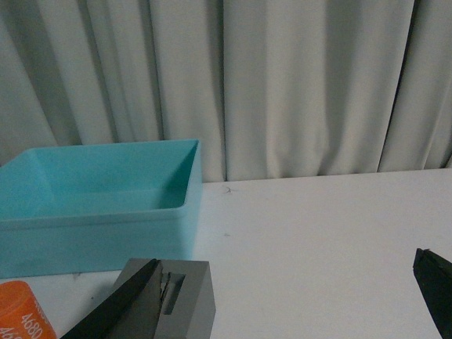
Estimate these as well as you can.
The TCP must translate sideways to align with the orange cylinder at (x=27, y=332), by 23 centimeters left.
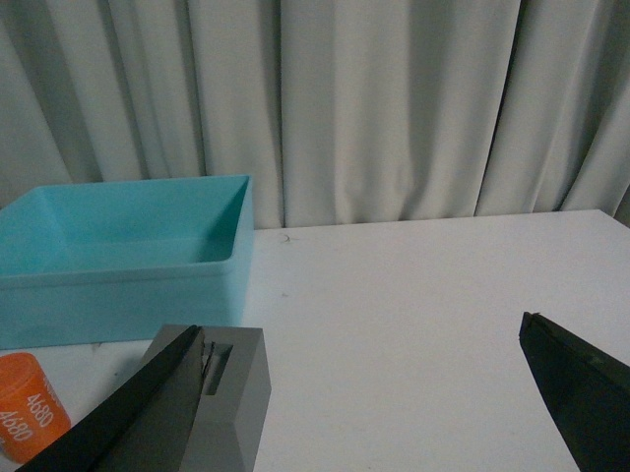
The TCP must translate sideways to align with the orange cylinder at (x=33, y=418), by 23 centimeters left.
